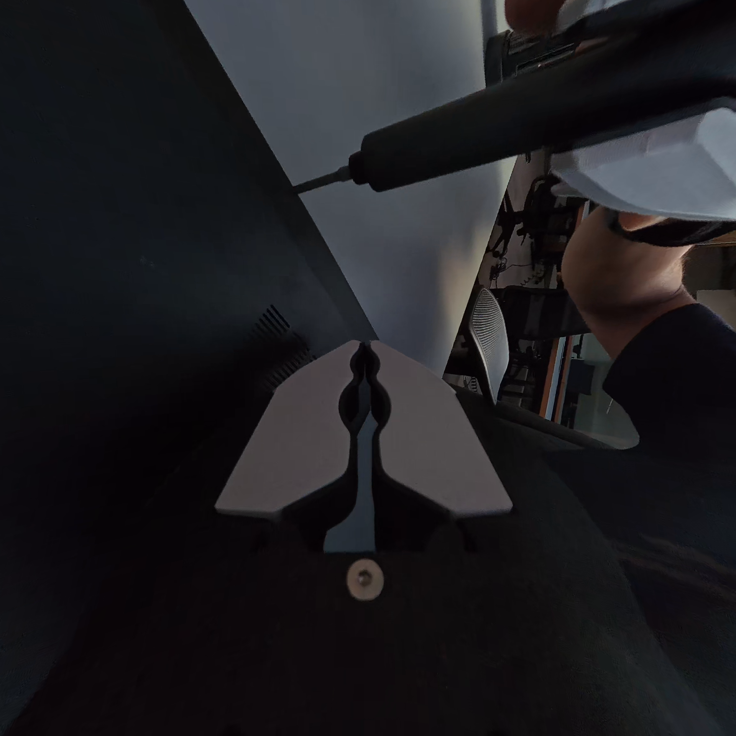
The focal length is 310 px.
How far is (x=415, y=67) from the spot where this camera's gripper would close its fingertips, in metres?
0.208

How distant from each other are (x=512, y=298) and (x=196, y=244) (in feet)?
7.709

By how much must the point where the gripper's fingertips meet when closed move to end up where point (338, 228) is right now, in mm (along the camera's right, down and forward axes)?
(-15, -67, 27)

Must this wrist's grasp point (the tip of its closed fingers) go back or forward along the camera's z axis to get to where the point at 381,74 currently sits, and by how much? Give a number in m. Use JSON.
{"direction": "forward", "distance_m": 0.039}

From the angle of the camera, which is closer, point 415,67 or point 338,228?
point 338,228

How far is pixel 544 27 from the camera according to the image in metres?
0.083

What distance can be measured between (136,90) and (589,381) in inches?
197.78

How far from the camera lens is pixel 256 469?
7.1 cm

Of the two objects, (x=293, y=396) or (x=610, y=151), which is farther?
(x=293, y=396)

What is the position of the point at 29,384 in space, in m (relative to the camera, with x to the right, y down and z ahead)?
(-0.080, 0.004, 0.073)

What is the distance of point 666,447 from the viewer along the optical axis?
0.320 m

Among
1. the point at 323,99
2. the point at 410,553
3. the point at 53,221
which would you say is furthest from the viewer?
the point at 323,99

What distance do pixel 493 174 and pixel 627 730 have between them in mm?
455

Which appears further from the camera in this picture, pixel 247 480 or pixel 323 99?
pixel 323 99

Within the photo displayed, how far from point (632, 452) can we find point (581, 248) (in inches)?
9.03

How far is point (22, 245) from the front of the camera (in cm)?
6.9

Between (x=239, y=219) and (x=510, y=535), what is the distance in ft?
0.401

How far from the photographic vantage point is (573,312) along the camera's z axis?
1.851 m

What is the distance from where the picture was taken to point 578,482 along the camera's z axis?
0.327m

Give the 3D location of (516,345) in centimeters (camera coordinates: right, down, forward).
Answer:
(101.0, -15.0, 210.6)

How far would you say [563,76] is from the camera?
0.067 m

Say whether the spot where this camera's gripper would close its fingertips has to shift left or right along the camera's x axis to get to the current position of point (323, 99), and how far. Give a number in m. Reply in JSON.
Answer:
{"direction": "left", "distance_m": 0.021}

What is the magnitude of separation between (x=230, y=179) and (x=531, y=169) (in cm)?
496.6

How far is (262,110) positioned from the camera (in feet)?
0.411

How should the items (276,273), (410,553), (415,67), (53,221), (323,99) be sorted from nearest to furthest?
1. (410,553)
2. (53,221)
3. (276,273)
4. (323,99)
5. (415,67)

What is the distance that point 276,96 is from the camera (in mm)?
130

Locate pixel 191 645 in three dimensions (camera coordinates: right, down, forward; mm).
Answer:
(-24, 38, 42)
